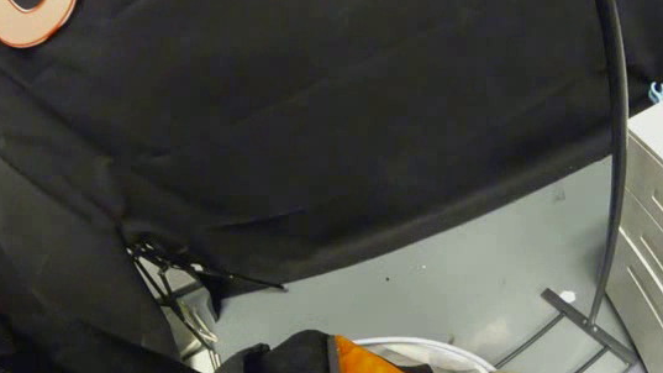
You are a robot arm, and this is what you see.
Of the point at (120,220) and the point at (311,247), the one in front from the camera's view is the point at (120,220).
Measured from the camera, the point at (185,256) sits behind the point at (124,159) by 26.5 centimetres.
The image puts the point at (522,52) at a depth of 85.8 centimetres.
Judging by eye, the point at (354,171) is 106.1 centimetres from the camera.
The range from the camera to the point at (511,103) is 96.0 centimetres.
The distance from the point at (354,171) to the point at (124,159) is 63.7 centimetres.
